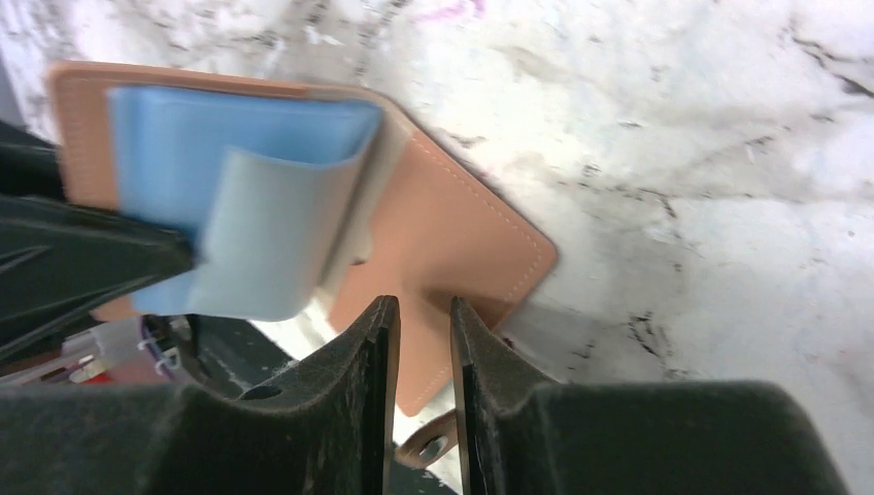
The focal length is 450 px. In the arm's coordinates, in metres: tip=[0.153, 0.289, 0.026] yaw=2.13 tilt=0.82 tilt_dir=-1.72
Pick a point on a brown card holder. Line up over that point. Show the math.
Brown card holder: at (447, 244)
Spot straight below the gripper: (452, 290)
Error right in the image ≈ 0.002 m
Error up in the image ≈ 0.019 m
Image right, in the arm's axes = (cos(yaw), sin(yaw)) = (cos(2.13), sin(2.13)) = (-0.531, 0.848)
Image up, in the arm's axes = (-sin(yaw), cos(yaw)) = (-0.848, -0.531)
Move = error right × image right + error up × image up = 0.002 × (-0.531, 0.848) + 0.019 × (-0.848, -0.531) = (-0.017, -0.008) m
Target = tip + move = (0.153, 0.289) + (-0.017, -0.008) = (0.136, 0.281) m
Distance to move = √((-0.017)² + (-0.008)²) = 0.019 m
Lined up already (within 0.02 m)? 0.019 < 0.02, so yes
